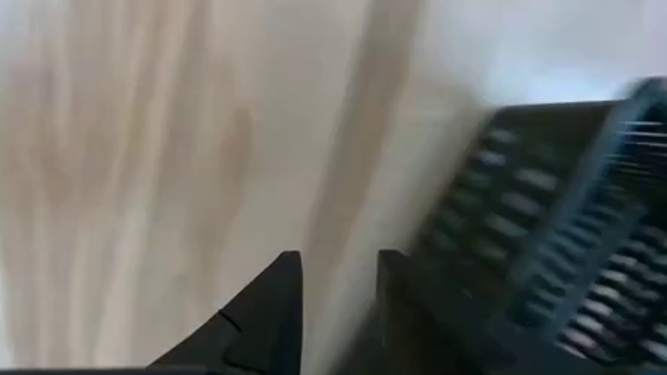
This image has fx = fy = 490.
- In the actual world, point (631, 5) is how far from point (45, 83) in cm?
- Roughly 18.1 cm.
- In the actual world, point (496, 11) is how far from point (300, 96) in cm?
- Roughly 6.6 cm.
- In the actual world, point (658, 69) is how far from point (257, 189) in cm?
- Roughly 15.0 cm.
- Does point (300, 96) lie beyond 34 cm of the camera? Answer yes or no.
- No.
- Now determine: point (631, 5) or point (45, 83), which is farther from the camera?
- Point (631, 5).
